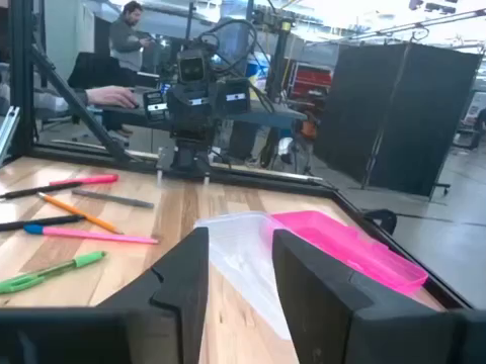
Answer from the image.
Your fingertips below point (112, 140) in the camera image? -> Yes
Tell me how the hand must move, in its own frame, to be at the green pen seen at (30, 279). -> Left: 201 mm, down: 161 mm, forward: 194 mm
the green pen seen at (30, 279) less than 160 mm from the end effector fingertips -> No
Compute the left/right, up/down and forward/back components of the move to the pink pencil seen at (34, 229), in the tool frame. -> Left: 246 mm, down: 154 mm, forward: 294 mm
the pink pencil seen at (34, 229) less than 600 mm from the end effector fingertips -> Yes
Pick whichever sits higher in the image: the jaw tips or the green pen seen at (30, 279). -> The jaw tips
